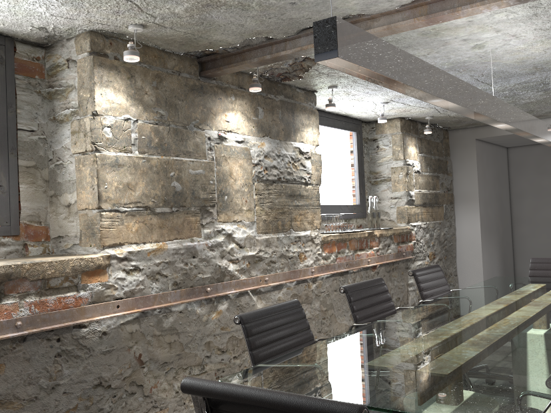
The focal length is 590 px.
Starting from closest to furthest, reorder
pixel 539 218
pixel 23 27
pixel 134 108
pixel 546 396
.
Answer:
1. pixel 546 396
2. pixel 23 27
3. pixel 134 108
4. pixel 539 218

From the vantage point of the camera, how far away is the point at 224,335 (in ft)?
11.4

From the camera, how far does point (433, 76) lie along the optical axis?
2167 mm

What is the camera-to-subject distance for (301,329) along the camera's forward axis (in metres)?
2.61

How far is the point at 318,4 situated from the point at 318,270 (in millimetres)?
2163

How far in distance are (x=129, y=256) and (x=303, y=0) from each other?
146cm

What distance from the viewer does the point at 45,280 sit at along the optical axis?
2.51 meters

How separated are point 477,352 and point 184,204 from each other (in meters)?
1.76

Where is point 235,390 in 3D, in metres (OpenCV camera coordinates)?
(-0.09, 0.40, 1.31)

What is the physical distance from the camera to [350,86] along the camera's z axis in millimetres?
4340

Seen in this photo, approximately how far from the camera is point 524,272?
7.76m

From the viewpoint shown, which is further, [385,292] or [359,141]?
[359,141]

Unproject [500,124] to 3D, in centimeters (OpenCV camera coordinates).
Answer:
(113, -41, 300)

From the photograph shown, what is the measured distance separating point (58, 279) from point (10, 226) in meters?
0.46

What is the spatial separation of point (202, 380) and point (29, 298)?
137 centimetres

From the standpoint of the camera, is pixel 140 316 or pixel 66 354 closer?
pixel 66 354

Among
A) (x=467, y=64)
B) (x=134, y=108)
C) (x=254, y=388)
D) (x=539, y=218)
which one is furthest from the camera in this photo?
(x=539, y=218)

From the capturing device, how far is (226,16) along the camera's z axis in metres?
2.72

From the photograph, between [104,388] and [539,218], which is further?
[539,218]

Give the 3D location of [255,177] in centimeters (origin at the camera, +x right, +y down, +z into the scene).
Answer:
(-13, -19, 380)

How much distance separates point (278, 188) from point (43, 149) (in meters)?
1.59

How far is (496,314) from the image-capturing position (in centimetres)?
283

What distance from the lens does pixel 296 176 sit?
417cm
